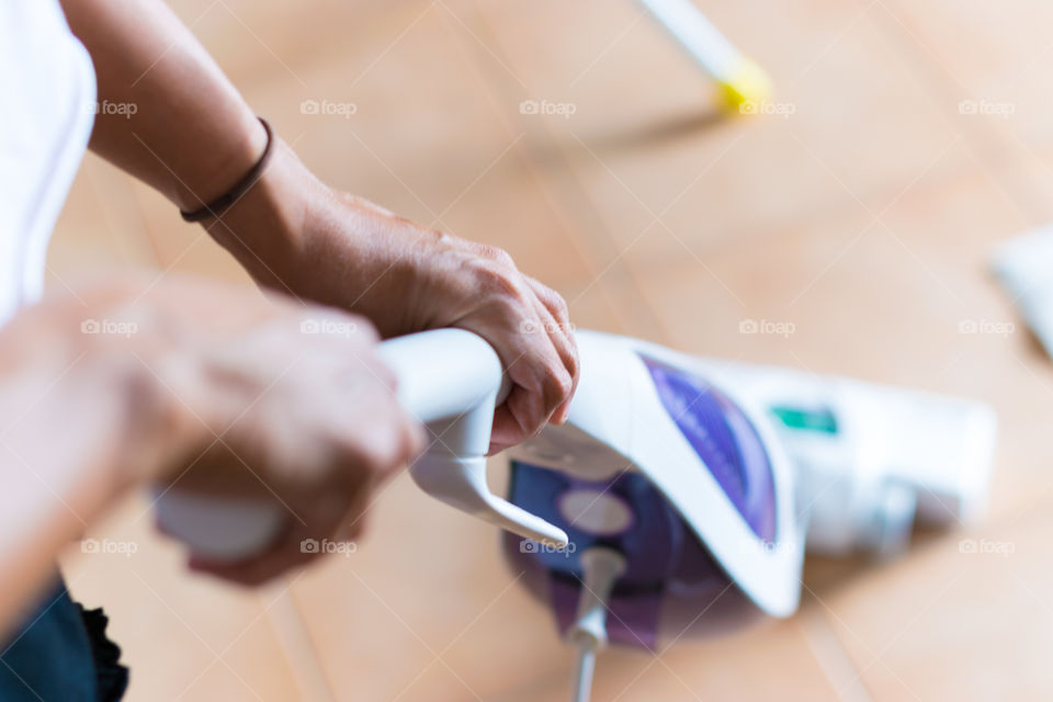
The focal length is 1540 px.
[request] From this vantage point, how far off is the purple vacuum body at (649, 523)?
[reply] 1.030m.
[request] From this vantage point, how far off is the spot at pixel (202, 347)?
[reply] 0.560m.
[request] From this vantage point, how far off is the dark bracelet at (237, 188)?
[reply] 0.872m.
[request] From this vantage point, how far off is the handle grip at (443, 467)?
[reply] 0.740m.
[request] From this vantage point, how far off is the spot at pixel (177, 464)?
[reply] 0.552m.
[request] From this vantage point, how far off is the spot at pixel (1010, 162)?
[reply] 1.543m.
